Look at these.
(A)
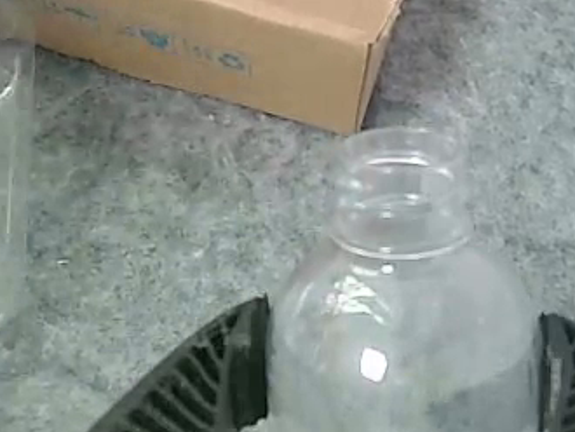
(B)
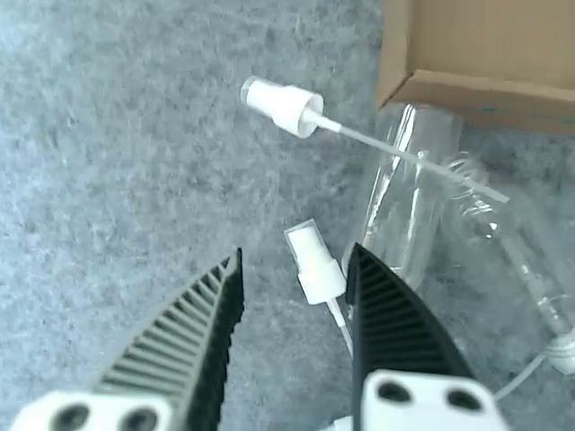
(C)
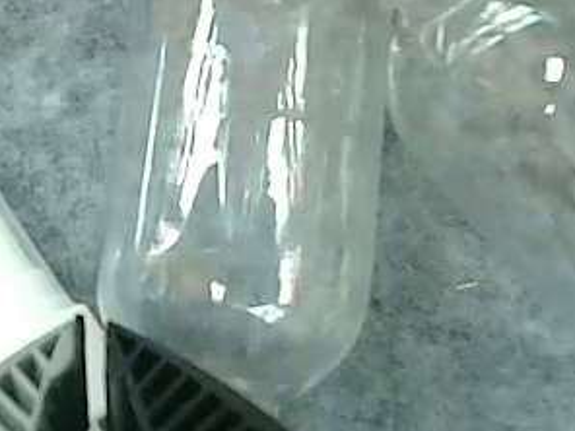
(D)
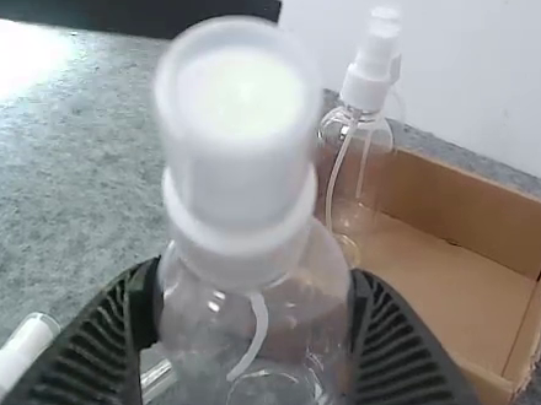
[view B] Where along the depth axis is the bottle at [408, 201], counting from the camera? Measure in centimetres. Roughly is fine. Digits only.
21
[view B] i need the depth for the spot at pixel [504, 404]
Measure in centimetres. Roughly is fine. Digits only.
21
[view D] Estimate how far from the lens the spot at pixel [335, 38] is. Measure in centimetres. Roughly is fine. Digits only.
58
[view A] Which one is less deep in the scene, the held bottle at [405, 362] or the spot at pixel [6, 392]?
held bottle at [405, 362]
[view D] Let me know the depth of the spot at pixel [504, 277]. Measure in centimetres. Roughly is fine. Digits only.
37
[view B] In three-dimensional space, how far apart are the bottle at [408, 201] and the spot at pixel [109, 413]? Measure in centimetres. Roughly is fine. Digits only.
17
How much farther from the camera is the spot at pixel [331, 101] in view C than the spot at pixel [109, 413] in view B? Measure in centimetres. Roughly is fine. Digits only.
8
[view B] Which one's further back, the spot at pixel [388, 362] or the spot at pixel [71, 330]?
spot at pixel [71, 330]
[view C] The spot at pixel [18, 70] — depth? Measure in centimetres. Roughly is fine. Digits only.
16
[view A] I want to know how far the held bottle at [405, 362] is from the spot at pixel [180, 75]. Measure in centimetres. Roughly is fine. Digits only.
15
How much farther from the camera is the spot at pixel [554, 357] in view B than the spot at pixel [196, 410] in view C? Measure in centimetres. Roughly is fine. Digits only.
10
